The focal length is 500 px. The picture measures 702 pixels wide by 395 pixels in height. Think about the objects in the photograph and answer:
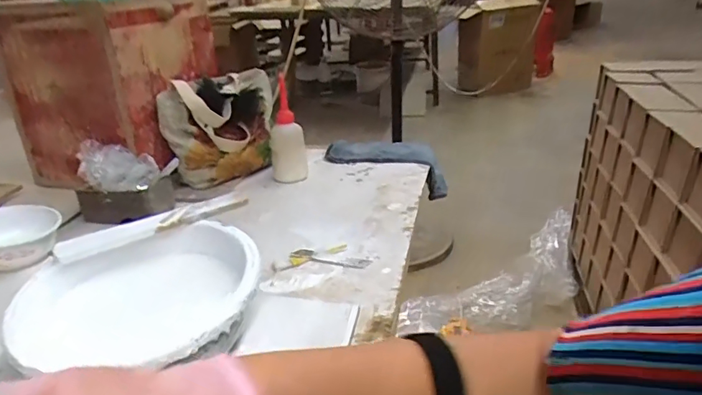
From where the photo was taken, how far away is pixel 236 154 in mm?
853

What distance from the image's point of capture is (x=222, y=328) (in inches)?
16.43

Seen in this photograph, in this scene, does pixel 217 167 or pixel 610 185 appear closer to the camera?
pixel 217 167

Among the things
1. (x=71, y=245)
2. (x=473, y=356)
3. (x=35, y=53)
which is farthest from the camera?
(x=35, y=53)

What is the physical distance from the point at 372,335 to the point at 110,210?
18.40 inches

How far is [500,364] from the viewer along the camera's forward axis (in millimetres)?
304

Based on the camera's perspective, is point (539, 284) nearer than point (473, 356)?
No

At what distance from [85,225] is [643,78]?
1384mm

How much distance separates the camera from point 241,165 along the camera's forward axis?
0.871m

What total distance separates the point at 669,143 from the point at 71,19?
1.091m

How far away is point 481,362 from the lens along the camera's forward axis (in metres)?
0.305

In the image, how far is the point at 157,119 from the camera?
0.801 metres

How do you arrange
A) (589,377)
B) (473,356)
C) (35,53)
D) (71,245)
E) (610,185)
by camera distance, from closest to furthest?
1. (589,377)
2. (473,356)
3. (71,245)
4. (35,53)
5. (610,185)

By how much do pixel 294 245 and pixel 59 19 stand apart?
47.6cm

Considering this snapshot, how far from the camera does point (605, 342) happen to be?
25.9 centimetres

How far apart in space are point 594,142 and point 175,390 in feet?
4.894

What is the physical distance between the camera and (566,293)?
5.144 ft

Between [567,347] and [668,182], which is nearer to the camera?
[567,347]

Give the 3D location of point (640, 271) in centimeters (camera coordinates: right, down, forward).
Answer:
(65.6, 16.7, 113.2)

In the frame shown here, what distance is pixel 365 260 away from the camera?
24.88 inches

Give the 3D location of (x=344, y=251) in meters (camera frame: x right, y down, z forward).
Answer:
(-0.009, 0.070, 0.652)

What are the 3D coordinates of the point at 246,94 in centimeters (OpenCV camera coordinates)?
(-18.2, -17.8, 86.4)

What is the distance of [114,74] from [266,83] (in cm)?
27.0
